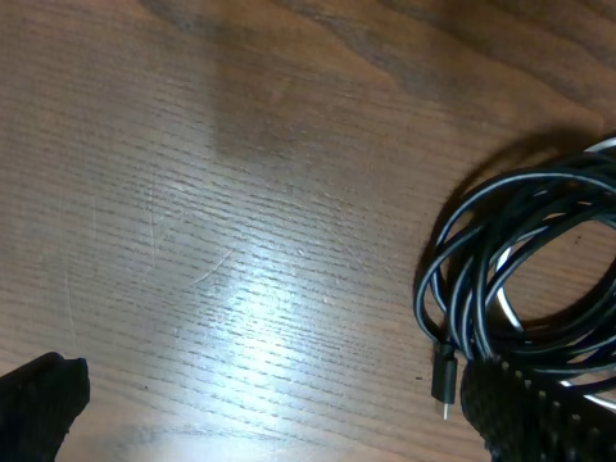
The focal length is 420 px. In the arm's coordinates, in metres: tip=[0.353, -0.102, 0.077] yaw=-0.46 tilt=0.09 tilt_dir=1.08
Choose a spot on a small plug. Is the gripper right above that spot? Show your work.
Small plug: pixel (444, 377)
Where the gripper would land: (275, 238)
Offset right in the picture ≈ 0.078 m
Offset up in the picture ≈ -0.064 m
Picture right, in the arm's axes = (cos(yaw), sin(yaw)) = (cos(-0.46), sin(-0.46)) = (0.896, -0.444)
Picture up, in the arm's axes = (-sin(yaw), cos(yaw)) = (0.444, 0.896)
Move = offset right × picture right + offset up × picture up = 0.078 × (0.896, -0.444) + (-0.064) × (0.444, 0.896) = (0.041, -0.092) m
Goal = tip + move = (0.353, -0.102) + (0.041, -0.092) = (0.394, -0.194) m
Distance to move = √(0.041² + (-0.092)²) = 0.101 m
Lined up (within 0.02 m)? 0.101 ≥ 0.02, so no
